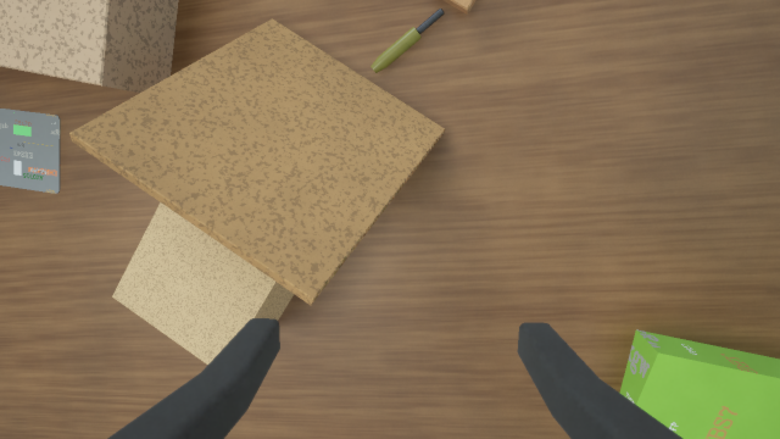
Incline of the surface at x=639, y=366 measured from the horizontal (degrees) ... 90°
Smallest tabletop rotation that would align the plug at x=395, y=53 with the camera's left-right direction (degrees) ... 38°
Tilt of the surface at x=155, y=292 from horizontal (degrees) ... 0°
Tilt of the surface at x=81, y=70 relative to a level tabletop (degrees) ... 0°
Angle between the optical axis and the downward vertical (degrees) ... 12°
